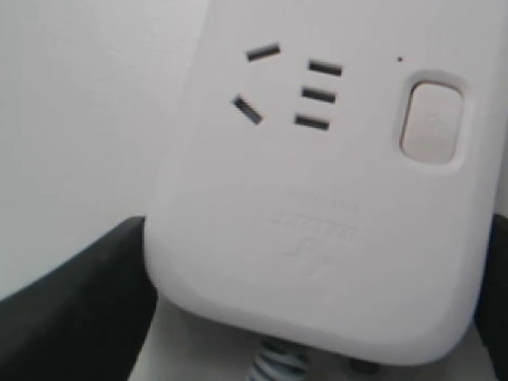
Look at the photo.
[request] If the switch started tipping sideways toward the power strip, which side of the switch, right or left as the camera sees it, would need a brace?
[reply] Left
[request] If you kept only the pixel columns with index below width / 2, would the switch still be visible?
[reply] No
